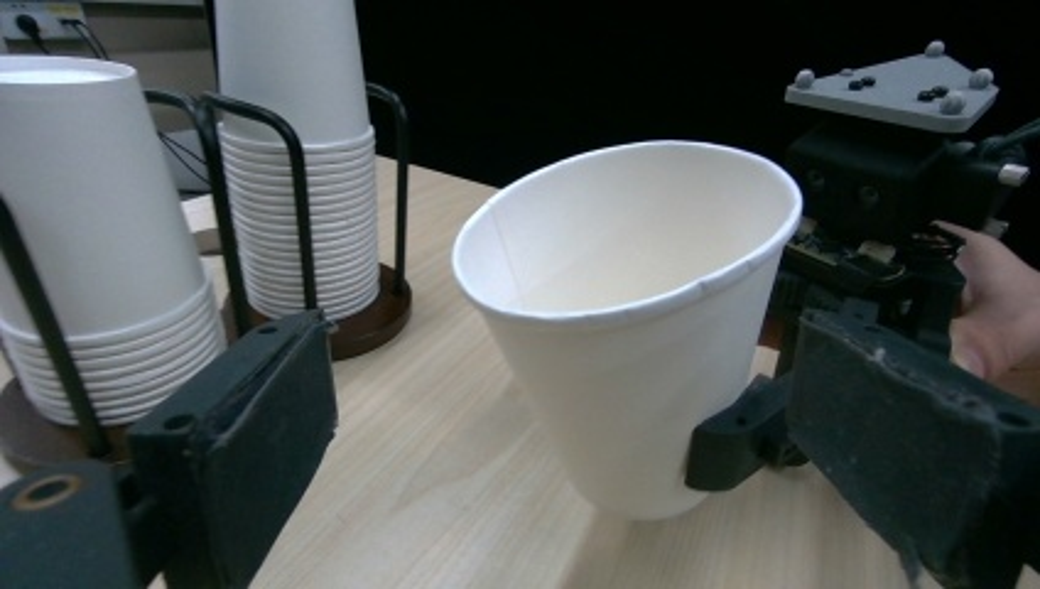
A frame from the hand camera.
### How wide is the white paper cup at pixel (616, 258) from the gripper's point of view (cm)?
7.5 centimeters

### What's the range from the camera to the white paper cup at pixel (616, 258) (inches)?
6.5 inches

